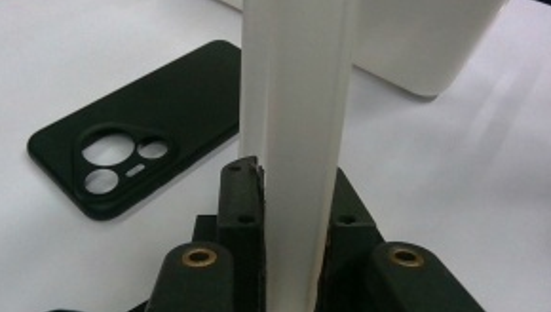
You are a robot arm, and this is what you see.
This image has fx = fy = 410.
> The surface at [259, 214]: more than 1 inch from the lens or not? (yes/no)
yes
> How far apart, point to point, are the surface at [259, 214] and the surface at [284, 37]?
1.6 inches
> How far does the surface at [190, 221] lie from the point of view of this shot?
8.5 inches
> Tell me how far into the scene the surface at [206, 39] sits, measured from the camera.
13.0 inches
> Find out if the surface at [333, 255] is farther than 5 inches from the camera
(yes/no)
no
> The surface at [284, 37] and the surface at [534, 248]: which of them is farther from the lens?
the surface at [534, 248]
> How much is the distance from the surface at [333, 255] to the surface at [206, 39]?
11.2 inches
